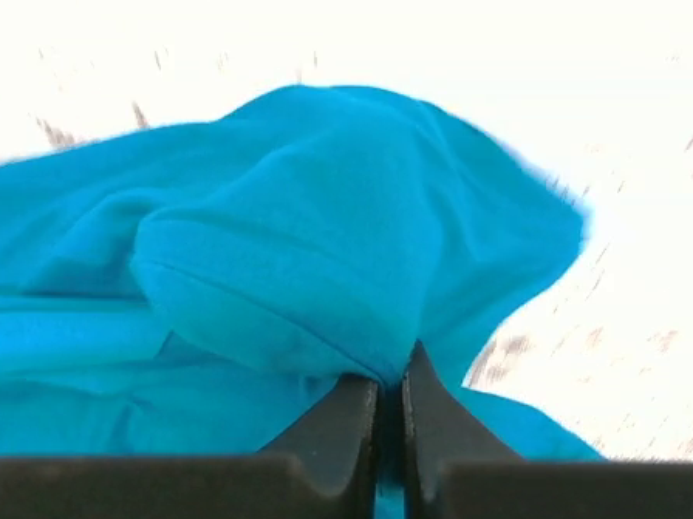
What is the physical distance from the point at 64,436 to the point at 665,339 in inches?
9.17

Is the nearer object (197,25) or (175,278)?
(175,278)

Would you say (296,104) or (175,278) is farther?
(296,104)

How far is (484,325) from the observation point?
20.5cm

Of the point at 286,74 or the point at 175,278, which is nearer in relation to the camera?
the point at 175,278

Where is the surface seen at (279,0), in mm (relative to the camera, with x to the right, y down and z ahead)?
(-24, -94, 225)

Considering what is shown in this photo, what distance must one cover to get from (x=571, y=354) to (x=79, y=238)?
0.623 ft

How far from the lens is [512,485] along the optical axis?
3.2 centimetres

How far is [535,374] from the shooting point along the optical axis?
0.808 ft

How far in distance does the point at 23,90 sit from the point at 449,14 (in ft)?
0.522

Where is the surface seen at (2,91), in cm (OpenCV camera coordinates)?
(-12.6, -6.1, 23.4)

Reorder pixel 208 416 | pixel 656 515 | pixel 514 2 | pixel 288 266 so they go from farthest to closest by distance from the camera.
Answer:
pixel 514 2, pixel 208 416, pixel 288 266, pixel 656 515

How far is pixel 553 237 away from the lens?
0.709 ft

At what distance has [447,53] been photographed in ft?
0.742

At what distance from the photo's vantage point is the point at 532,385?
9.74 inches

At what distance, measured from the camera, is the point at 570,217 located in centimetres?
22.3

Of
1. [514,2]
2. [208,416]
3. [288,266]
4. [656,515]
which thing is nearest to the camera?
[656,515]

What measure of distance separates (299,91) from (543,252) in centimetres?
10.2

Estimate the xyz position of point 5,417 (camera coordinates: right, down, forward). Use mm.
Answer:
(-117, 54, 216)

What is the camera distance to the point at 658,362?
24.4cm

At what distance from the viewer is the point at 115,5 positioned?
0.746 feet

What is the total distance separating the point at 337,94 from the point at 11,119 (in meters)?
0.125

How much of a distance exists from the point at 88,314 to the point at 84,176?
0.051 m
